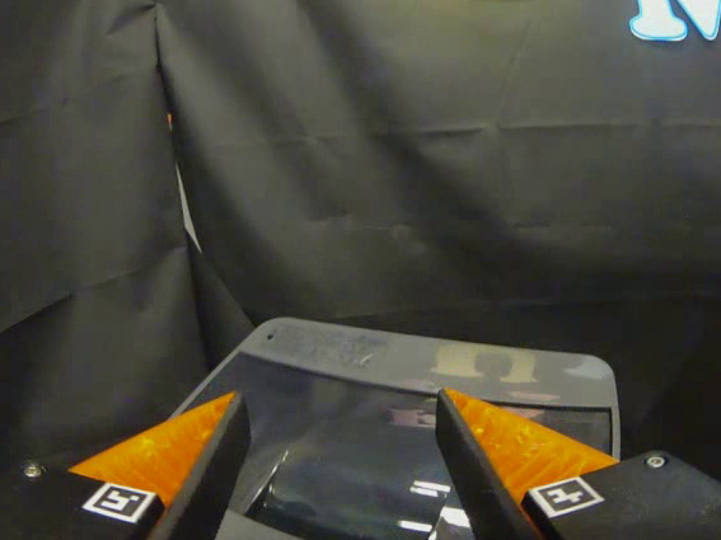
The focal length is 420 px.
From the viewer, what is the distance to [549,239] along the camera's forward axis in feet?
2.258

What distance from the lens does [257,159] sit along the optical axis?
68.0cm

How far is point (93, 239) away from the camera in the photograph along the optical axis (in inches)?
22.95

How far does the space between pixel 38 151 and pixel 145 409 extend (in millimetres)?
568

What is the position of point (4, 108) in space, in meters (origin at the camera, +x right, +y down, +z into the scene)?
(-0.537, -0.257, 0.405)

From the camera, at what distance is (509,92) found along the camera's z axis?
0.597m

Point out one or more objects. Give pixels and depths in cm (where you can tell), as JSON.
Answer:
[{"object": "washing machine", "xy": [337, 350]}, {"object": "black cloth wall", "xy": [33, 134], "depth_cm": 45.9}]

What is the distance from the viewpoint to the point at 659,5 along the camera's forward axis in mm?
434

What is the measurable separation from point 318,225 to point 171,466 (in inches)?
26.04

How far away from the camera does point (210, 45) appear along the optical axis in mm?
585

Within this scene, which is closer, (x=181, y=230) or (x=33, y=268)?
(x=33, y=268)

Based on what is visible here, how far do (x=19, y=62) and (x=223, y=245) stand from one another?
0.540m

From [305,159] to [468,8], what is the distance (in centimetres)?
41.9

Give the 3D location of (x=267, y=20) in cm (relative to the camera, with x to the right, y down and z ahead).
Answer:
(-15.7, -47.9, 57.3)

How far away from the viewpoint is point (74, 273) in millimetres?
569

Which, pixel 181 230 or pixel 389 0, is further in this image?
pixel 181 230

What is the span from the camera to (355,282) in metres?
0.781

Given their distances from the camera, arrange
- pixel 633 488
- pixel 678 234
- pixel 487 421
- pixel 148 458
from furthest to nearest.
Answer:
pixel 678 234 > pixel 487 421 > pixel 148 458 > pixel 633 488
